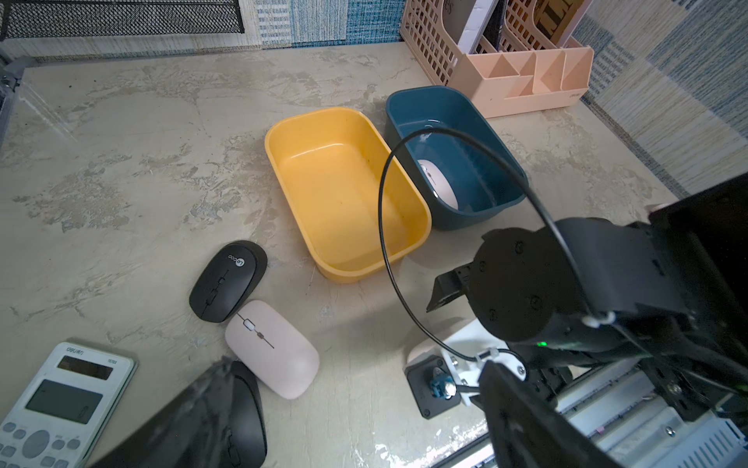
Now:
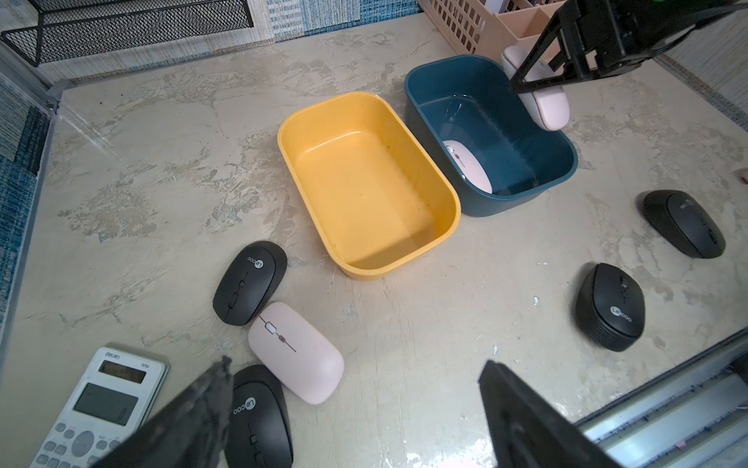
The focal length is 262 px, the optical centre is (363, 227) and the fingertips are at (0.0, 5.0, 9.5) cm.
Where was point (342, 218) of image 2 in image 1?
[323, 223]
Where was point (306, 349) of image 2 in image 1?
[284, 346]
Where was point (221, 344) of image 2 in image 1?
[195, 341]
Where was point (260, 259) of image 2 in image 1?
[241, 258]
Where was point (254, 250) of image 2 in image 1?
[235, 249]
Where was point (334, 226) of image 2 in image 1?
[316, 230]
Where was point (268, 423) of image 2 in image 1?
[243, 418]
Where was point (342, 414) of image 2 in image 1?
[315, 408]
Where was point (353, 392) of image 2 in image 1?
[327, 388]
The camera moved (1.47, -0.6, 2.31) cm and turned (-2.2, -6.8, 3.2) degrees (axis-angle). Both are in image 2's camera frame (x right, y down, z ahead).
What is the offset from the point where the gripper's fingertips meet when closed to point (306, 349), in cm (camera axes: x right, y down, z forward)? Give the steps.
In image 1: (284, 346)
Lens distortion: small
Without the rotation = (284, 346) rotated by (2.2, 6.8, -3.2) degrees = (324, 334)
Parallax in x = 324 - 306 = 18 px
Pixels from centre = 324 - 363 = -39 px
Depth = (focal length * move right - pixels from centre * move ahead) / parallax = (262 * 1.47 - (-39) * 2.31) / 18 = (385.14 - (-90.09)) / 18 = 475.23 / 18 = 26.4 cm
Right of the camera: about -5.7 cm
Down from the camera: about 11.5 cm
Offset = (right, down, depth) - fingertips = (-5.7, 11.5, 26.4) - (0.0, 5.0, 9.5) = (-5.7, 6.5, 16.9) cm
Between the fingers? no
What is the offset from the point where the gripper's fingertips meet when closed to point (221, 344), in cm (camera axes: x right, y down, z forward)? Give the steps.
In image 1: (195, 341)
Lens distortion: small
Without the rotation = (195, 341) rotated by (2.2, 6.8, -3.2) degrees = (244, 330)
Parallax in x = 244 - 221 = 23 px
Pixels from centre = 244 - 363 = -119 px
Depth = (focal length * move right - pixels from centre * move ahead) / parallax = (262 * 1.47 - (-119) * 2.31) / 23 = (385.14 - (-274.89)) / 23 = 660.03 / 23 = 28.7 cm
Right of the camera: about -15.6 cm
Down from the camera: about 12.1 cm
Offset = (right, down, depth) - fingertips = (-15.6, 12.1, 28.7) - (0.0, 5.0, 9.5) = (-15.6, 7.1, 19.2) cm
Between the fingers? no
